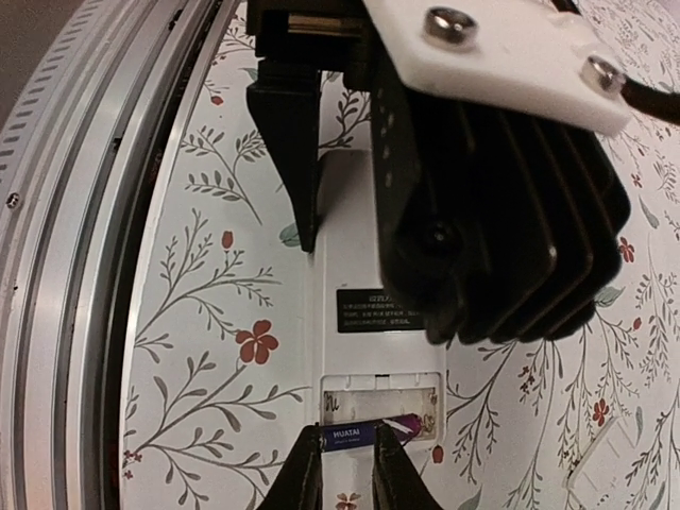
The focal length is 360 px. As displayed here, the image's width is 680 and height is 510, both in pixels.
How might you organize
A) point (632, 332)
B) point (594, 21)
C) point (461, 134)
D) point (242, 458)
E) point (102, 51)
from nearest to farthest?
point (461, 134)
point (242, 458)
point (632, 332)
point (102, 51)
point (594, 21)

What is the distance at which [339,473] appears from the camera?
0.427 ft

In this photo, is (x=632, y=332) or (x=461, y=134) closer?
(x=461, y=134)

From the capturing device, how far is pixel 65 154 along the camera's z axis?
16.7cm

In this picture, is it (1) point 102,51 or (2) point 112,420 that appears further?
(1) point 102,51

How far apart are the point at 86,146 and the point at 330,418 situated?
0.648 ft

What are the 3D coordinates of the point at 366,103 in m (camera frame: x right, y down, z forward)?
(0.014, -0.085, 0.196)

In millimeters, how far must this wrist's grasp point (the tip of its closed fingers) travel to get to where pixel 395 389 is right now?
47

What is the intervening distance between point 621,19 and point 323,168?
0.491 meters

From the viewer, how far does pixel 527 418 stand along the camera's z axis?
14.8 cm

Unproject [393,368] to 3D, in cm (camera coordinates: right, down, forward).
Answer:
(2.0, 4.5, 13.6)

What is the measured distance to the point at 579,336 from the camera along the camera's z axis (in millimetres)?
164

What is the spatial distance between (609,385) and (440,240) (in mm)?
196

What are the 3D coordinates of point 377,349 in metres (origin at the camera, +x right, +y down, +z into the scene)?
(0.014, 0.037, 0.137)

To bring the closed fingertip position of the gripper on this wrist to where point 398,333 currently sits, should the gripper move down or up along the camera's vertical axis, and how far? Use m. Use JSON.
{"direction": "up", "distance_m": 0.021}

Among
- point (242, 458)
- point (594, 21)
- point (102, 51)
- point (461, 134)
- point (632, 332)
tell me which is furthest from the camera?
point (594, 21)

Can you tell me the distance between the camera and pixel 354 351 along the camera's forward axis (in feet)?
0.445

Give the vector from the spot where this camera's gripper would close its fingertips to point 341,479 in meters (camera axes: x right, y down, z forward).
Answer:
(-0.001, 0.041, 0.036)

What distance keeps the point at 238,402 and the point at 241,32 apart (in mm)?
226

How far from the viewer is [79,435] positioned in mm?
123

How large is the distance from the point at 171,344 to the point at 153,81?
0.530 feet

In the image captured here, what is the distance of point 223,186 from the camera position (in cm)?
17.1

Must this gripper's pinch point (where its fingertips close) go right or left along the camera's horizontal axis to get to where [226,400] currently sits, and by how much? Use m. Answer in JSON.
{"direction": "left", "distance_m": 0.050}

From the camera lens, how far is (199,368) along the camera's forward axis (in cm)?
14.2

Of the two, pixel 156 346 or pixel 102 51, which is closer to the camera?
pixel 156 346

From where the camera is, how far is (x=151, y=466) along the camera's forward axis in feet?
0.410

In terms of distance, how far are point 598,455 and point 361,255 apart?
0.168 m
